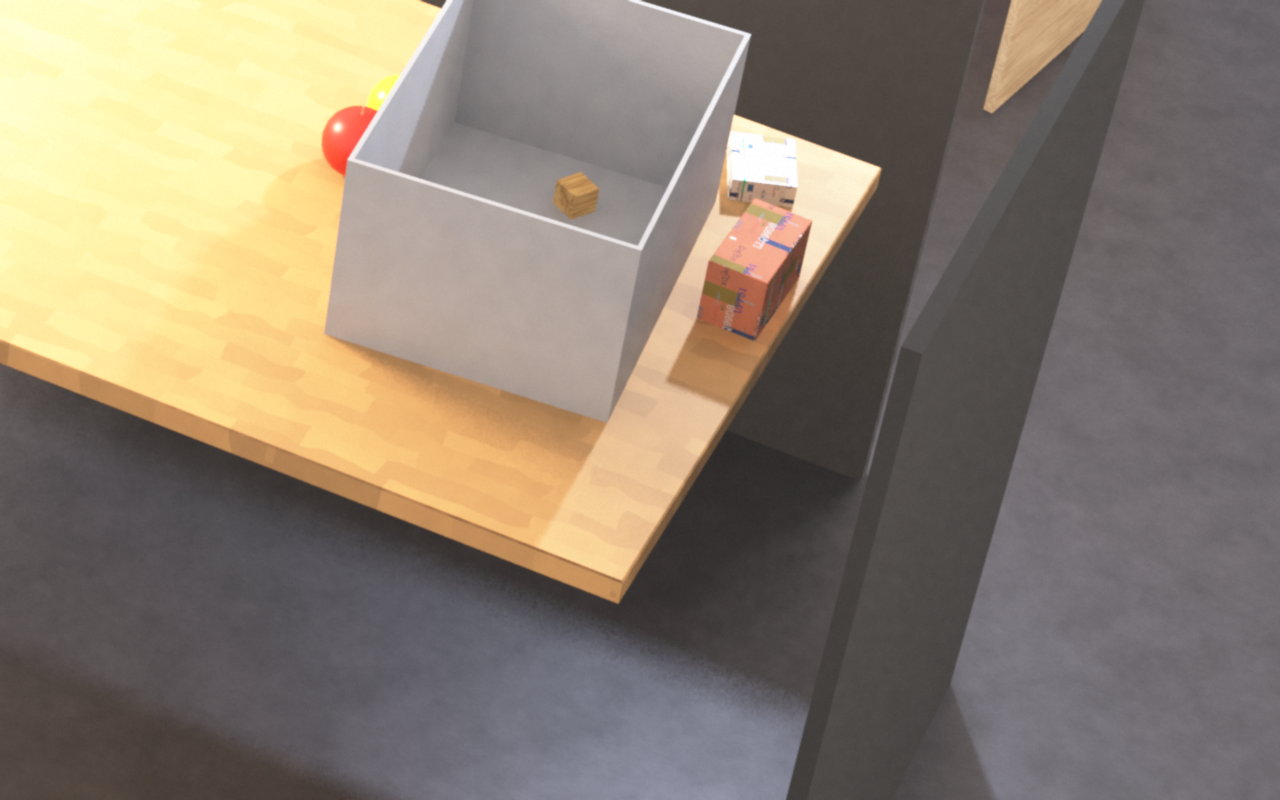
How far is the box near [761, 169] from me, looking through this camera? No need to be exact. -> 4.3 m
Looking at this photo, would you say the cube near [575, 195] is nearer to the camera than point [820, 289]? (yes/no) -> yes
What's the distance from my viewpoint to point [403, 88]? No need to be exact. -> 4.0 m
